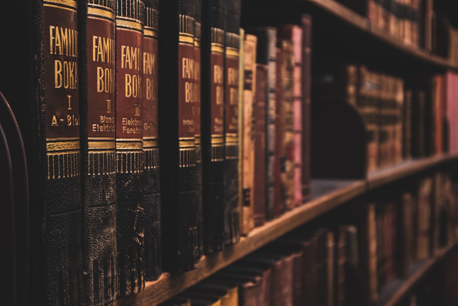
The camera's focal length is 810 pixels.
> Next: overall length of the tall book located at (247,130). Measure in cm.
20.3 cm
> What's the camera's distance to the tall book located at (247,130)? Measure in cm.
81.7 cm
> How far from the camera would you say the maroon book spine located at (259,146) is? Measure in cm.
85.9 cm
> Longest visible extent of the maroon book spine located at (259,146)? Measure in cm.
17.1 cm
